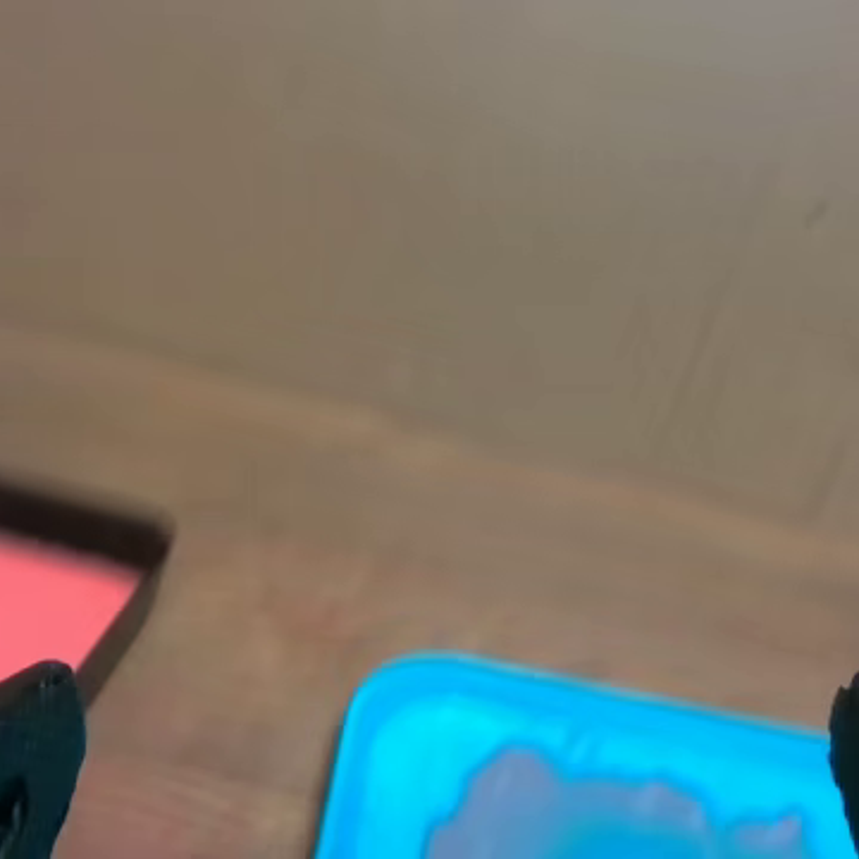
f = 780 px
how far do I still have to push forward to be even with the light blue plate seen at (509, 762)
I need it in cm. 16.9 cm
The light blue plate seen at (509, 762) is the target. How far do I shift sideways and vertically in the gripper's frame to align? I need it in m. 0.022 m right; 0.205 m down
